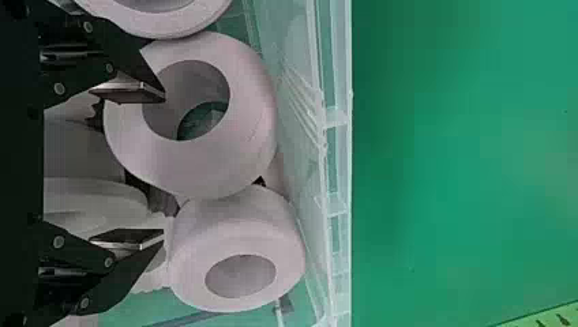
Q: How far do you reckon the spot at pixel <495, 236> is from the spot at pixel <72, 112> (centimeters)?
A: 54.0 cm
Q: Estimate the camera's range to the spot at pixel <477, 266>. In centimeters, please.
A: 48.6 cm
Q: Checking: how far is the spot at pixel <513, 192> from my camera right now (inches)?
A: 15.6 in
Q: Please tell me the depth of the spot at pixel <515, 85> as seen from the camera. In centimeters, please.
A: 29.9 cm
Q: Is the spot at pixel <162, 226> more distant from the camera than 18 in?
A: nope
